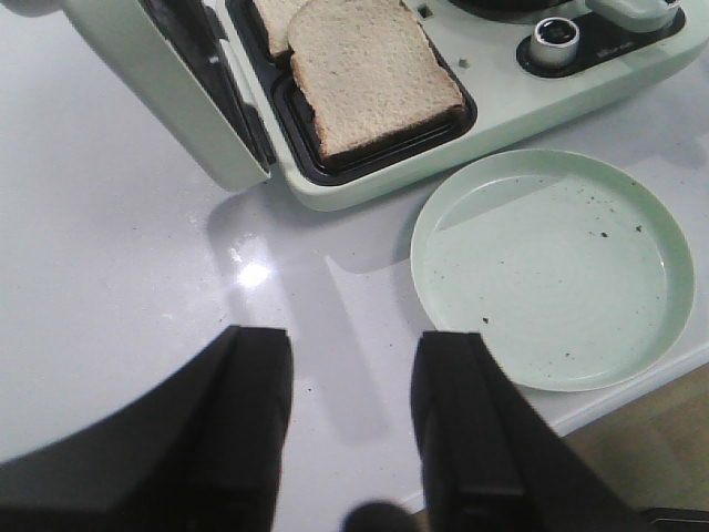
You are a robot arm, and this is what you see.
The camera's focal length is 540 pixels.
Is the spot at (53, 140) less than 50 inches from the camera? Yep.
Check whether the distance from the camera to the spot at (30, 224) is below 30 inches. Yep.
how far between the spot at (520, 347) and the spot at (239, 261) It's about 8.5 inches.
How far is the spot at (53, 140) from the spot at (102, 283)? Best guess: 6.8 inches.
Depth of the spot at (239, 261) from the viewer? Around 16.6 inches.
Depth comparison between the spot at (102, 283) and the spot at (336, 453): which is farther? That would be the spot at (102, 283).
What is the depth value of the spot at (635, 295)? The depth is 14.5 inches.
